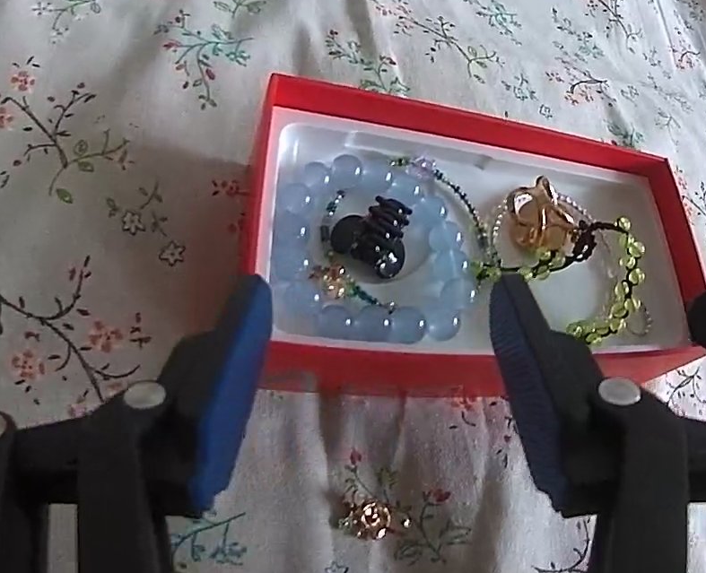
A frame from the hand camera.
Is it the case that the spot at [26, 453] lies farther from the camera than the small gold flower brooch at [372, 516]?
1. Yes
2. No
2. No
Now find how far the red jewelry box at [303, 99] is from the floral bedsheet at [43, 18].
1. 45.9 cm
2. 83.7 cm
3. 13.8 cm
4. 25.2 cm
3. 13.8 cm
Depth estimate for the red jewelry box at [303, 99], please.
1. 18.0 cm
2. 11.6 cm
1. 18.0 cm
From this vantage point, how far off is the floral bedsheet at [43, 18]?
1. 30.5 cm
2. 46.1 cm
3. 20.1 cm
3. 20.1 cm
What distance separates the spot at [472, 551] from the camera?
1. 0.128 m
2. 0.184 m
2. 0.184 m
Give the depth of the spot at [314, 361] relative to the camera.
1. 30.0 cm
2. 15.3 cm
2. 15.3 cm
